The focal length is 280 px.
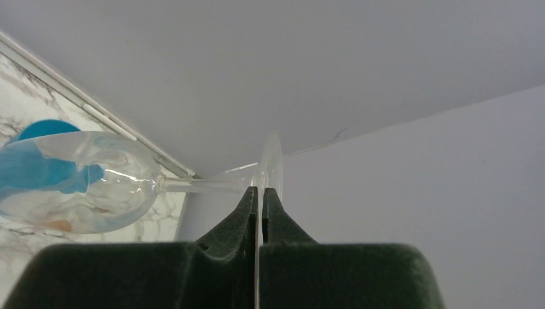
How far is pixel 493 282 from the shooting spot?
359 mm

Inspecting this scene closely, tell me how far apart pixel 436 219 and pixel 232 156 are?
453 millimetres

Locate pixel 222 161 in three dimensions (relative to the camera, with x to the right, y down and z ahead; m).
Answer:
(-0.132, 0.013, 0.715)

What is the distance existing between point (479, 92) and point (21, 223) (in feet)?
2.497

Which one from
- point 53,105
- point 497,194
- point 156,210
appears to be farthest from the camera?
point 156,210

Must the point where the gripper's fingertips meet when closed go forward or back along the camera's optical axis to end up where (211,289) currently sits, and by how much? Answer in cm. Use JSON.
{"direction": "back", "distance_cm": 10.7}

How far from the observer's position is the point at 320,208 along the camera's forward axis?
55.6cm

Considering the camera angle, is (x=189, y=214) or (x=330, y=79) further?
(x=189, y=214)

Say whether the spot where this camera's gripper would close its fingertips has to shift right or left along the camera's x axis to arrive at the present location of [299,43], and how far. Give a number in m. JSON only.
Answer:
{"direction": "right", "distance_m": 0.044}

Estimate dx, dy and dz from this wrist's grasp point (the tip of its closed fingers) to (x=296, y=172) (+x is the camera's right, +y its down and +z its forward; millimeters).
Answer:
(56, 17, 488)

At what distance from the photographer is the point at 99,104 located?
0.561m

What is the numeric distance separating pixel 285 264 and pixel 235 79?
49.7 centimetres

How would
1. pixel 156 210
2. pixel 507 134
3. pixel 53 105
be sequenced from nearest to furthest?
1. pixel 507 134
2. pixel 53 105
3. pixel 156 210

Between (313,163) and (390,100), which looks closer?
(390,100)

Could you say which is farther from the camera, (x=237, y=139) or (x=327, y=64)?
(x=237, y=139)

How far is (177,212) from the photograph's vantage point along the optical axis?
66.8 centimetres

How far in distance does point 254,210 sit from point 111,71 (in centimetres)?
51.8

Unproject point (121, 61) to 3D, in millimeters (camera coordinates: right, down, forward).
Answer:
(-266, -165, 483)

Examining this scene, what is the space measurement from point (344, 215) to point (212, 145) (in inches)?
13.38

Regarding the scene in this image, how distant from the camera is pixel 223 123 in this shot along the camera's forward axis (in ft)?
1.957

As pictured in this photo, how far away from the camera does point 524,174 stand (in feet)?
1.335

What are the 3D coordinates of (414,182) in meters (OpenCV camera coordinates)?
(0.245, 0.046, 0.485)

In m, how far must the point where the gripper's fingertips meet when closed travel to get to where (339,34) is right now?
0.350

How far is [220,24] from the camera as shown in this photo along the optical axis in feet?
1.371

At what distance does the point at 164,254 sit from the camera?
0.106ft

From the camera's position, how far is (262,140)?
636 millimetres

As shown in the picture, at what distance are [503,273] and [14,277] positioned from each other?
65.8cm
